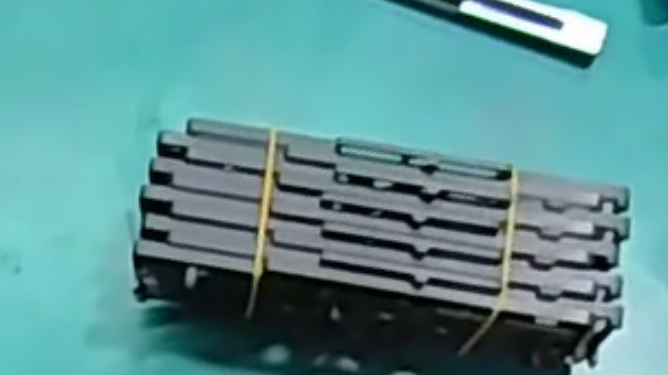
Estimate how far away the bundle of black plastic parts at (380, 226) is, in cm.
35.8
